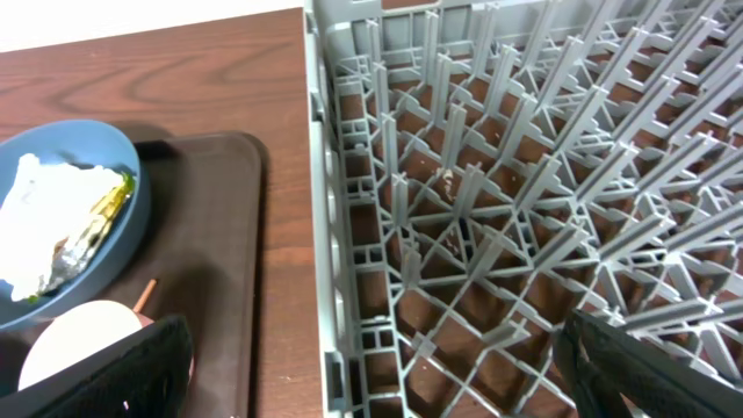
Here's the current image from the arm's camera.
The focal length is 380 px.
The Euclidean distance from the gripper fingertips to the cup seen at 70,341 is 23.6 cm.
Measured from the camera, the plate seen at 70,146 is 37.2 cm away.
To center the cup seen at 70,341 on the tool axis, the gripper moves 18.6 cm to the left and 10.1 cm down.
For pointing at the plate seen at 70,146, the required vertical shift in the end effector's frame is down.
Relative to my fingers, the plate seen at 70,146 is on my left.
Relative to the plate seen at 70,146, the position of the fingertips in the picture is lower.
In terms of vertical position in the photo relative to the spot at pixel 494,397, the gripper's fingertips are further up.
